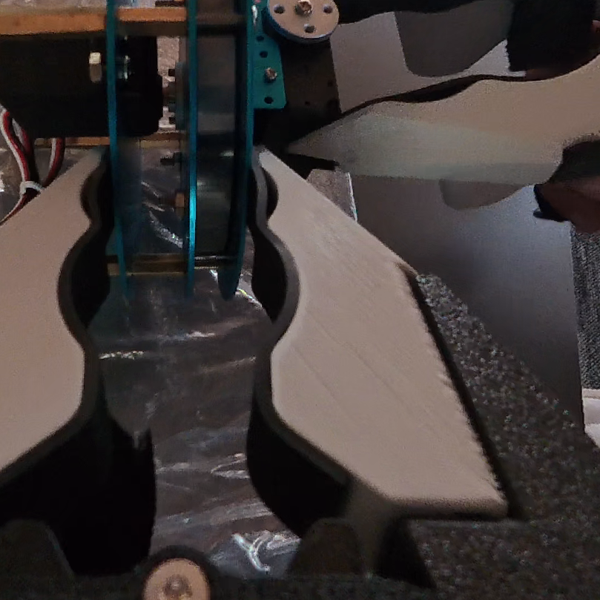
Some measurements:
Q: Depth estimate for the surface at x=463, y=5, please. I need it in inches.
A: 6.9
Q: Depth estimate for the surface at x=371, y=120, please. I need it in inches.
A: 5.9
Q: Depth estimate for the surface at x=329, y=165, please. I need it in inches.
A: 6.3
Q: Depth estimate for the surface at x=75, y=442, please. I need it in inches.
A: 2.7
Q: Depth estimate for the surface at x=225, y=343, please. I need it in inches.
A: 8.3
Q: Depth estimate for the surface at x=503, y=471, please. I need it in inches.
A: 3.0
